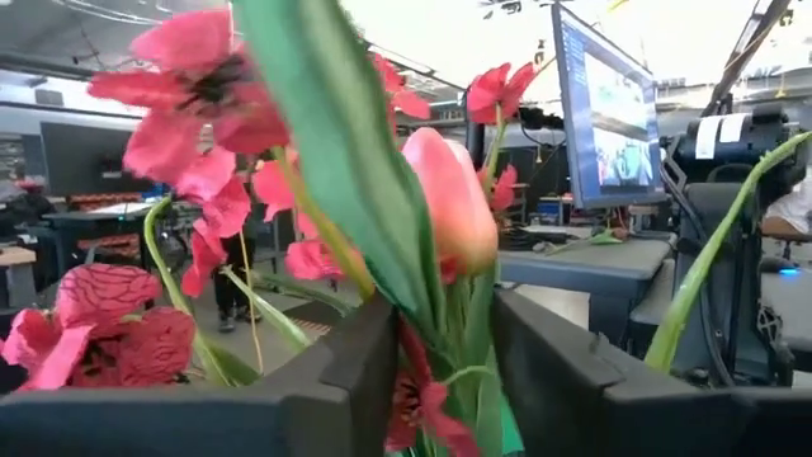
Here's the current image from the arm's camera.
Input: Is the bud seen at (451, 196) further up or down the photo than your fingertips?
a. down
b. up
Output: b
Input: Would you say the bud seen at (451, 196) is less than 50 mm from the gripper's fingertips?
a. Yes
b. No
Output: a
